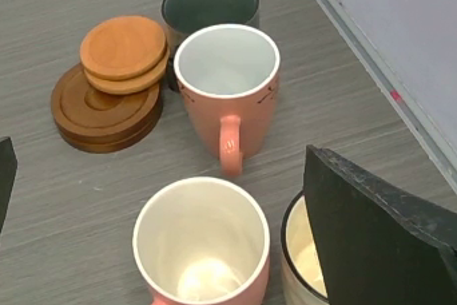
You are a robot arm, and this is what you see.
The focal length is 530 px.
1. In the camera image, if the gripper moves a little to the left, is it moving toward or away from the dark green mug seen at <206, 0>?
away from
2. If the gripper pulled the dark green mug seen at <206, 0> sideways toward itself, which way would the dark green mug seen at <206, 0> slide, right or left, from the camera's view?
left
